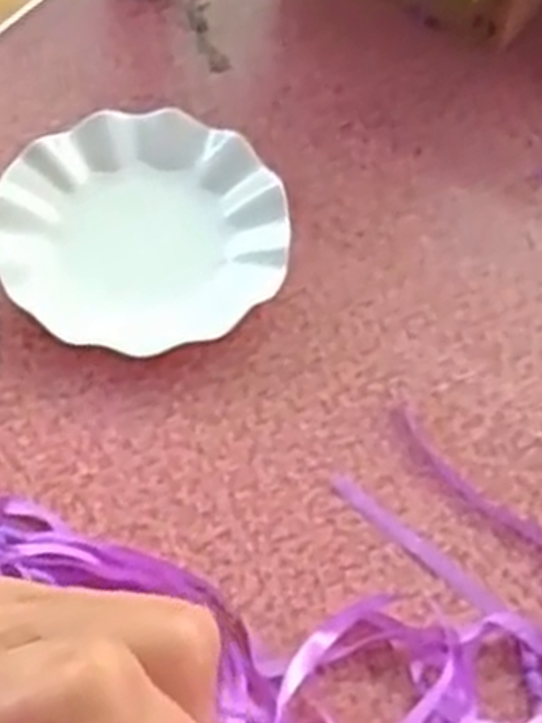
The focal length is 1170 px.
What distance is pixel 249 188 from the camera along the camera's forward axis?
2.477 ft

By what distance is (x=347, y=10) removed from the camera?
0.852 meters

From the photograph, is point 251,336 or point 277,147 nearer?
point 251,336

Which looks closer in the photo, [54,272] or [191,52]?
[54,272]

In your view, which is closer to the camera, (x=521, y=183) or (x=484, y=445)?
(x=484, y=445)

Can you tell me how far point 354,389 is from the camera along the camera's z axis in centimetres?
71.0

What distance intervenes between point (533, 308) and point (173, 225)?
23.4 cm

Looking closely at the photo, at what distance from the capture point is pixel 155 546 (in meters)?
0.652

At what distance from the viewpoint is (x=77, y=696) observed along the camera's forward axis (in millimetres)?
183

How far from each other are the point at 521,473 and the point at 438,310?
116 mm

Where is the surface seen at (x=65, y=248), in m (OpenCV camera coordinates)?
(-0.131, -0.072, 0.739)

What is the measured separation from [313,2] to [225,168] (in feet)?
0.587

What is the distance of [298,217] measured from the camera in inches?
30.06

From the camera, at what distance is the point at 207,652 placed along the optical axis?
206 mm

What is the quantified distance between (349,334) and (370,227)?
0.083 meters

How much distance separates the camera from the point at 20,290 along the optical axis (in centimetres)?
71.2

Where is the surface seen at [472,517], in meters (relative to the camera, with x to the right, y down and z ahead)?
(0.114, 0.087, 0.674)

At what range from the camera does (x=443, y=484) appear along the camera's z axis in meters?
0.681

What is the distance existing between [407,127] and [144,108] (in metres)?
0.183

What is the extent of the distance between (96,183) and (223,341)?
142 mm

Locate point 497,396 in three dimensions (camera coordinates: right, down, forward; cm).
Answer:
(13.5, 2.0, 71.0)
